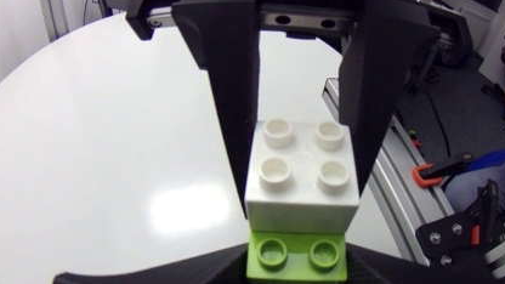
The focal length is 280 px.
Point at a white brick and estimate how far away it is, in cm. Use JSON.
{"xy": [301, 196], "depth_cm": 7.3}
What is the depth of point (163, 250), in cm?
26.2
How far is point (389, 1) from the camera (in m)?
0.086
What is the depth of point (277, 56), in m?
0.517
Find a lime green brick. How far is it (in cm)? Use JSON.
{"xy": [296, 261], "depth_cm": 8.5}
